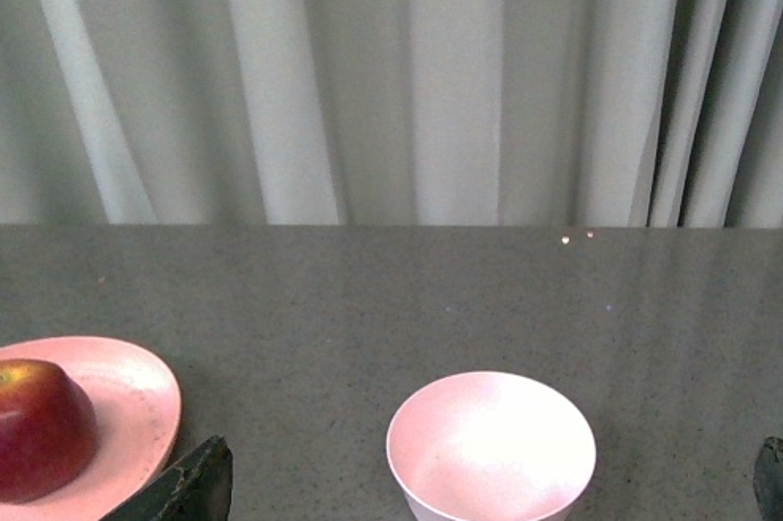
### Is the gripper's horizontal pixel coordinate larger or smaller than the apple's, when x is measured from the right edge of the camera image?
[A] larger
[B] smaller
B

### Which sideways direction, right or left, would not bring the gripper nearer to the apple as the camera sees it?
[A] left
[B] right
B

